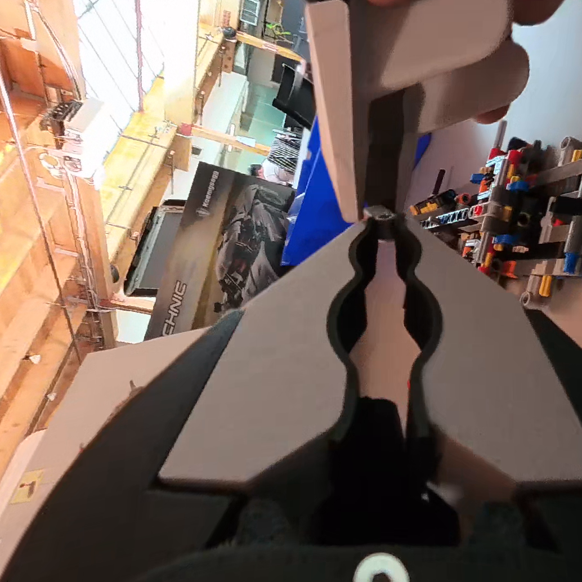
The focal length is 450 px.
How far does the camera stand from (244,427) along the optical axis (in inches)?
2.94

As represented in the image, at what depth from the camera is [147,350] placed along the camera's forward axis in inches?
22.53

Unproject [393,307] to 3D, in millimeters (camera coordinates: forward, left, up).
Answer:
(436, -105, -15)

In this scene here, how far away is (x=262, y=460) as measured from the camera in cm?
6.9

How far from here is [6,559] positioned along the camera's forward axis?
1.596 ft

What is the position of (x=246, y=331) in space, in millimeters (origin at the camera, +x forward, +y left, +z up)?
(94, 7, -8)

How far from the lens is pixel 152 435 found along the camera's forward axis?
0.252 feet

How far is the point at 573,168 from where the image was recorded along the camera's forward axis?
0.185 metres

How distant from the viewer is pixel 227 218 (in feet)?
2.492

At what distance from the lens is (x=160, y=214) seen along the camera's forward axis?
1.092 m

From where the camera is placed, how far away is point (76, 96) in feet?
16.551

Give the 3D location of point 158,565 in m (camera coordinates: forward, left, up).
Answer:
(0.061, 0.015, -0.033)
